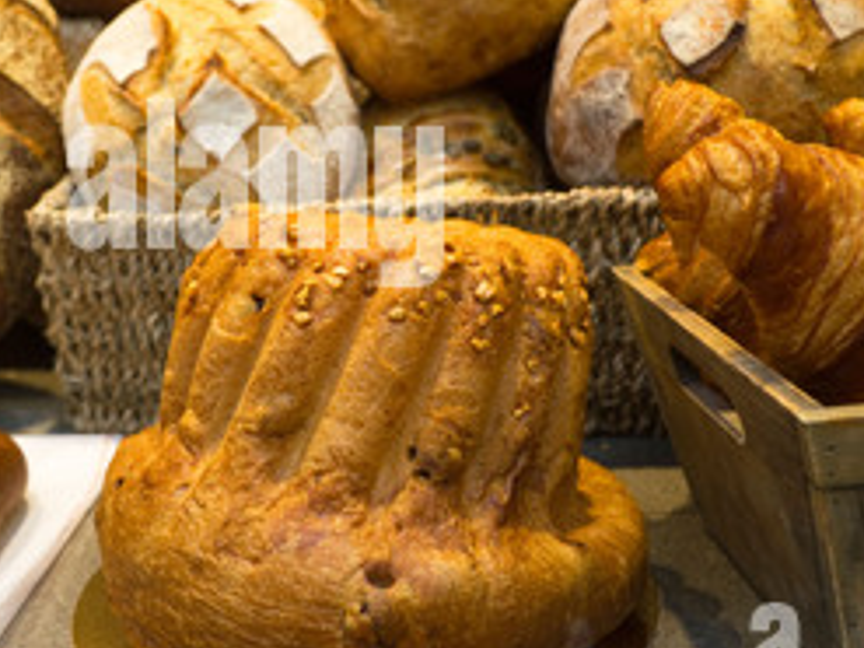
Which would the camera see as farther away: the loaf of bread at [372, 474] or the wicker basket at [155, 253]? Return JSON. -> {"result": "wicker basket"}
